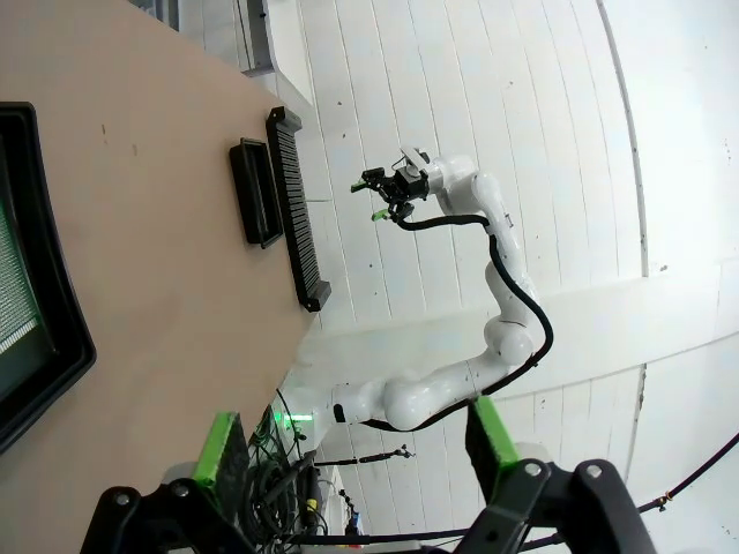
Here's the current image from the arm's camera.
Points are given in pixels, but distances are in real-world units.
From pixel x=438, y=211 to pixel x=134, y=403 it is 1.91 meters.
The distance of pixel x=390, y=144 from pixel x=725, y=282 is about 2.29 meters.
From the lens, pixel x=276, y=441 is about 1.01 meters away.
Relative to the camera, pixel x=134, y=403 sits at a depth of 0.32 meters.
The camera is separated from pixel x=395, y=68 by 1.96 meters.
From where the picture was taken, pixel x=438, y=211 is about 2.09 meters away.
The 3D distance between pixel x=713, y=279 and pixel x=276, y=441 comes to 2.63 meters.
The distance from the camera to pixel x=390, y=144 is 2.05 meters.
